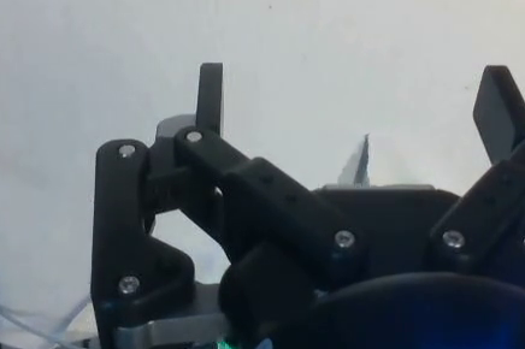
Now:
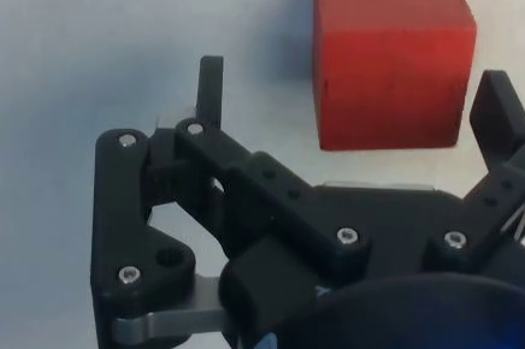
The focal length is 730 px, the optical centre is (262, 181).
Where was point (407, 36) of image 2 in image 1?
out of view
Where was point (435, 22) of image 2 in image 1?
out of view
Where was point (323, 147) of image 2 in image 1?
out of view
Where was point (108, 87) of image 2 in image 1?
out of view
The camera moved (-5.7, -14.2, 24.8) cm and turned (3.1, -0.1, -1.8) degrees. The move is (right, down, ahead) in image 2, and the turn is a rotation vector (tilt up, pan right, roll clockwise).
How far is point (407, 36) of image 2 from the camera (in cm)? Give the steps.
Match in image 1: out of view, so can't triangulate
Estimated depth ≈ 23.1 cm
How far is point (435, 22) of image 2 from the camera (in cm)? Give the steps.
Match in image 1: out of view, so can't triangulate
Estimated depth ≈ 23.2 cm
